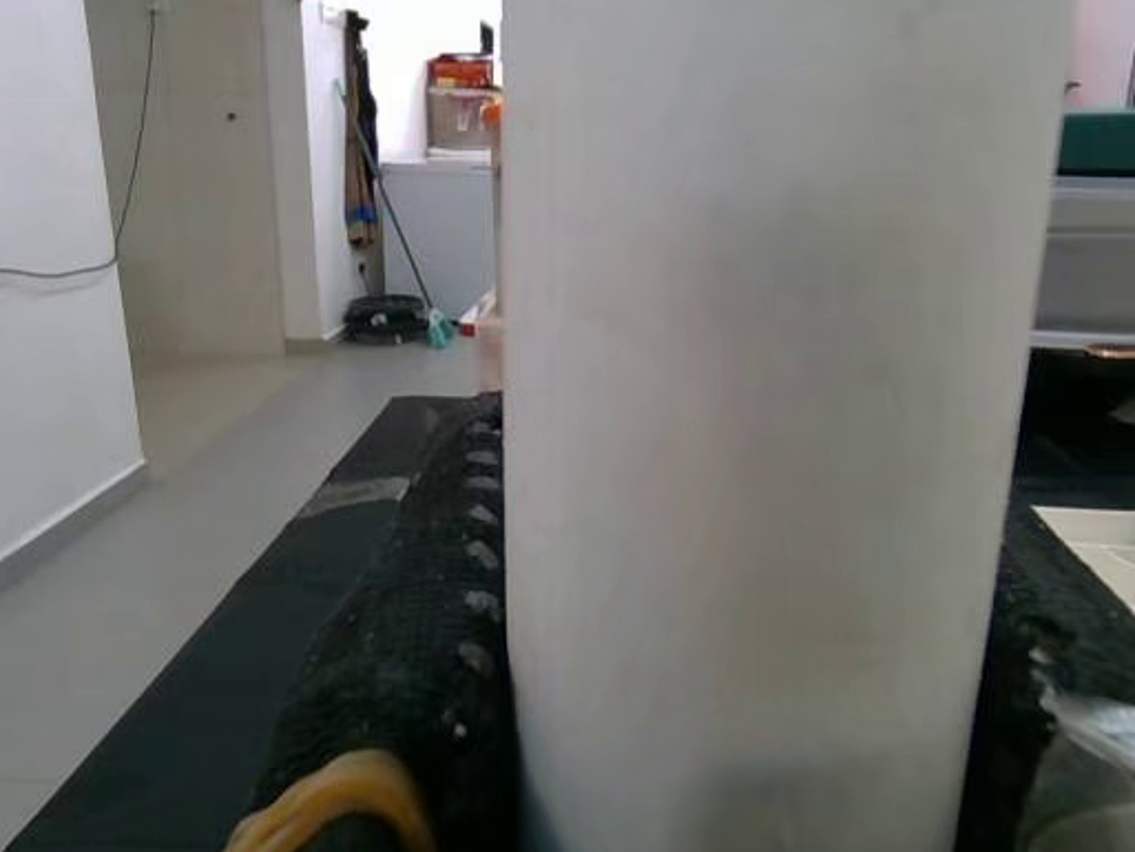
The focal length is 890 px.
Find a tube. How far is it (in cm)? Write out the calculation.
Pixel: (779, 379)
Opposite edges: (505, 378), (1023, 378)
Size in pixels = 1023 - 505 = 518 px
Real size: about 3.5 cm
Depth = focal length * real size / size in pixels = 890 * 3.5 / 518 = 6.0 cm
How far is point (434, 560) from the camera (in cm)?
6.4
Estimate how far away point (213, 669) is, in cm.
41.8
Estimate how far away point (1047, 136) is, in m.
0.061
